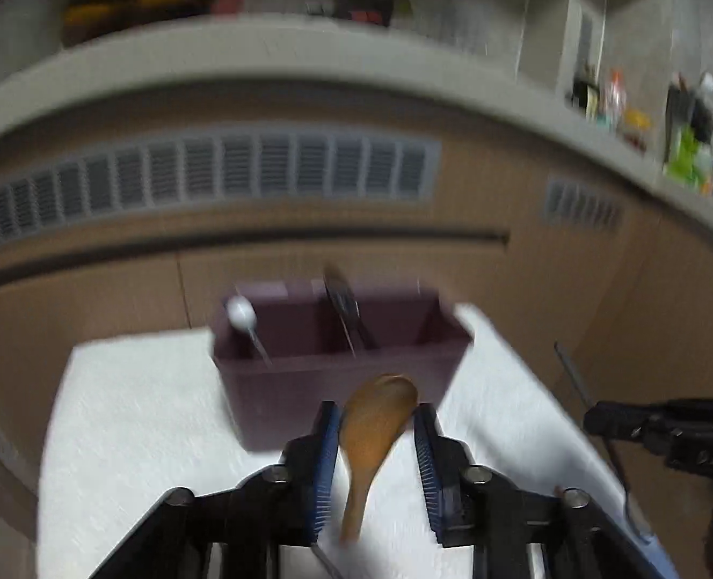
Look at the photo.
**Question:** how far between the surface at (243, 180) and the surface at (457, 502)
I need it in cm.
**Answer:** approx 31.7 cm

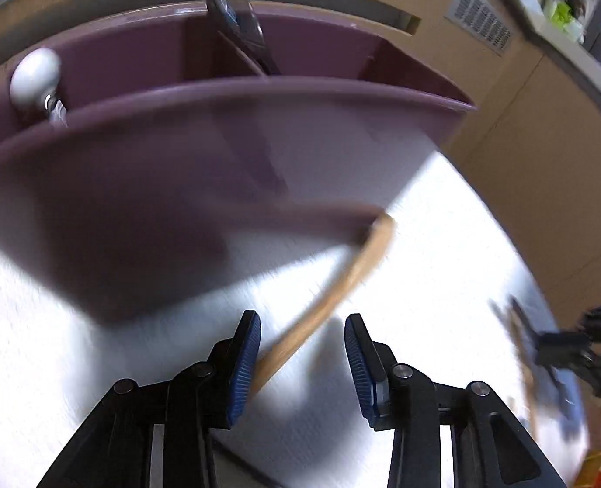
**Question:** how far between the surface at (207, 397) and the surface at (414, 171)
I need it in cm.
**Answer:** approx 11.8 cm

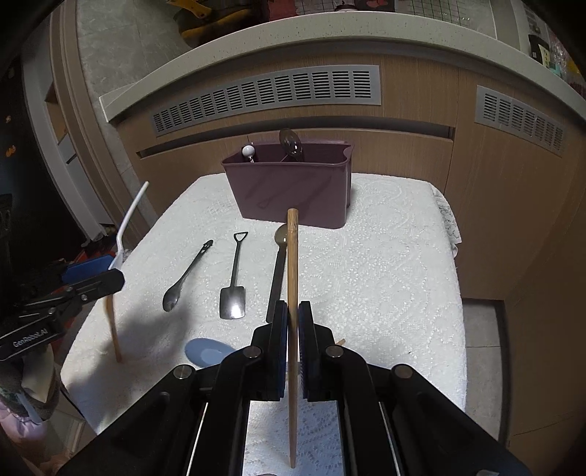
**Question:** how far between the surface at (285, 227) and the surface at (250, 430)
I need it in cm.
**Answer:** approx 27.5 cm

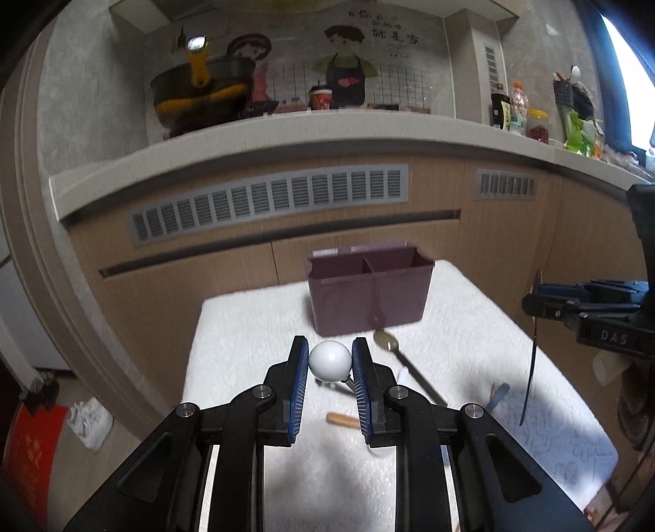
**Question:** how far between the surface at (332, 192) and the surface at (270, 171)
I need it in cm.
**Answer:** approx 12.3 cm

